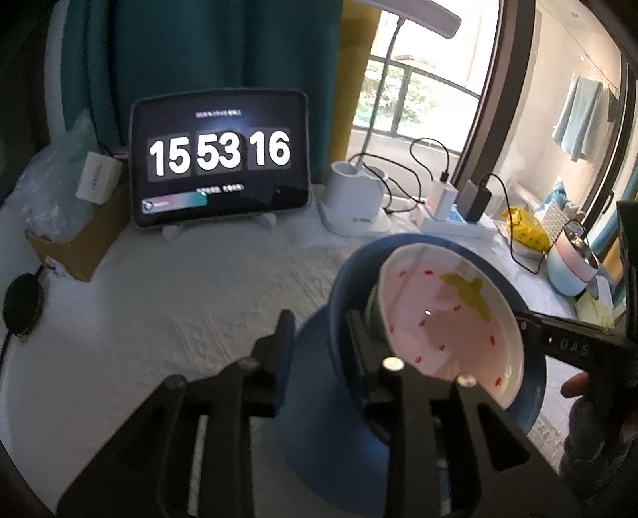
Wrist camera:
Operator: camera to the point at (192, 282) distance pls
A: 233 mm
B: 377 mm
Robot: A
Operator: what depth is the point at (111, 281) at
A: 869 mm
B: 423 mm
C: 206 mm
Robot: C
Operator: which one closer to camera, the point at (247, 198) or the point at (155, 272)?
A: the point at (155, 272)
B: the point at (247, 198)
Robot: A
Operator: So how far away from us is the point at (107, 261) in this picture?
A: 418 mm
B: 223 mm
C: 119 mm
Robot: B
Operator: Not the pixel distance, the real one: how far is the point at (478, 369) from the point at (111, 281)?
A: 361 mm
B: 98 mm
C: 188 mm
Robot: A
Operator: i need the depth for the point at (443, 263)
A: 316 mm
B: 609 mm
C: 85 mm
D: 164 mm
Robot: D
Operator: If I drew a straight line from the point at (247, 198) to the point at (155, 272), how long would it be?
A: 244 mm
B: 148 mm
Robot: B
